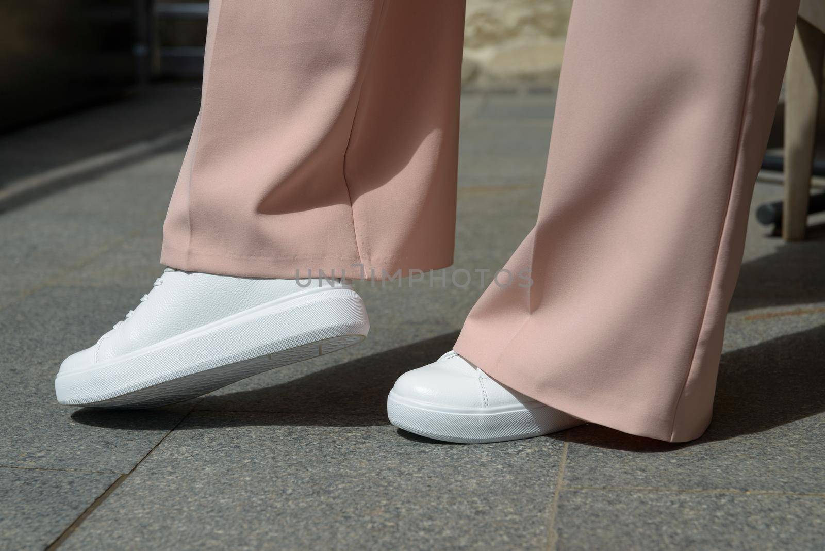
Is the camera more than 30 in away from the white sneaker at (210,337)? Yes.
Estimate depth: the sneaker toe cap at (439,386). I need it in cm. The camera is 111.5 cm from the sneaker toe cap at (439,386).
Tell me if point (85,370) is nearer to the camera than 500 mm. No.
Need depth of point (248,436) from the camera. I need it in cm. 113.9 cm or so.
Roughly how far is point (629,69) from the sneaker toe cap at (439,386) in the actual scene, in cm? Looks like 30.0 cm.
